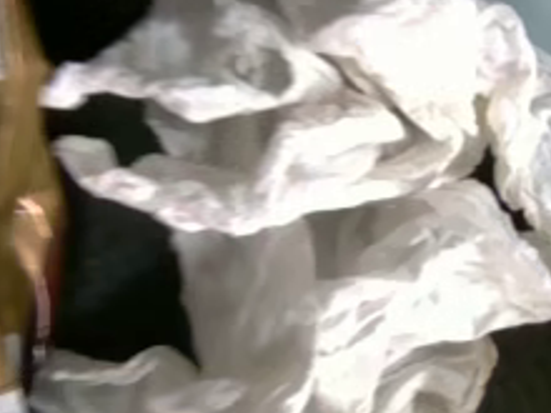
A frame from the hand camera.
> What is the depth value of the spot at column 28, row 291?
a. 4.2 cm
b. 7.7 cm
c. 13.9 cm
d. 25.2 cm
c
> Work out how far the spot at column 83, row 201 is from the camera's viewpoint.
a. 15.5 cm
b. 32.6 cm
a
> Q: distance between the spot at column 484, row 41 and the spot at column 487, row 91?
0.8 cm
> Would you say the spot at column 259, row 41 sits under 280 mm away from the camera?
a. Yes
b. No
a
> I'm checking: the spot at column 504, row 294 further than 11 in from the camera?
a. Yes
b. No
b
